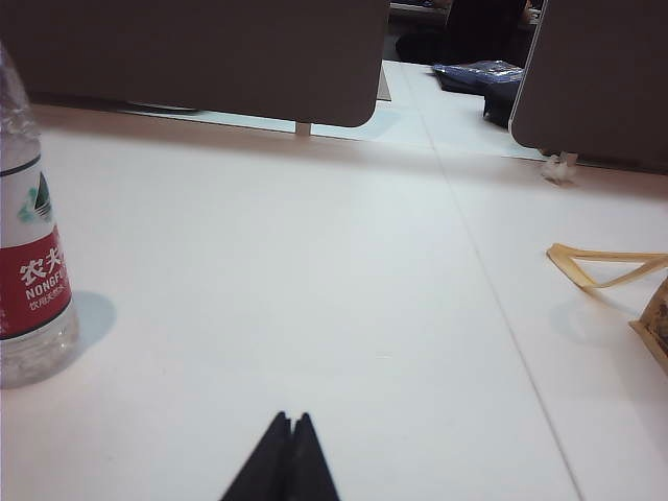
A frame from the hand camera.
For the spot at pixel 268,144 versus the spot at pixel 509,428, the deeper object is the spot at pixel 268,144.
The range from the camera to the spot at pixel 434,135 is 785 millimeters.
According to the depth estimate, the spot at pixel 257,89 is 667 millimeters from the camera.
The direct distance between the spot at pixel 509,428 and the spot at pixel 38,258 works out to 281 millimeters.
